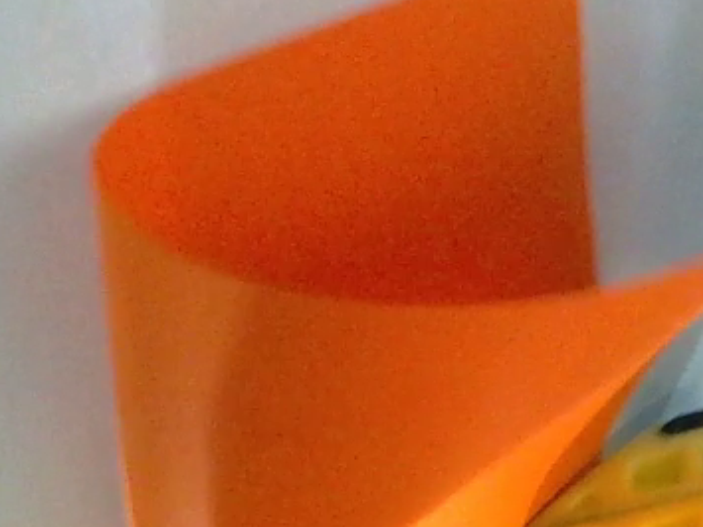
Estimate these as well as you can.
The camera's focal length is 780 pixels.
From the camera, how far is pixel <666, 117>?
~0.144 m
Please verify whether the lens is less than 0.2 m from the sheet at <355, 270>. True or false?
True
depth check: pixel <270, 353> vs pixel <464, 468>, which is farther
Pixel <464, 468>
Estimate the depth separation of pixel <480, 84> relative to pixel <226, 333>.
~0.021 m
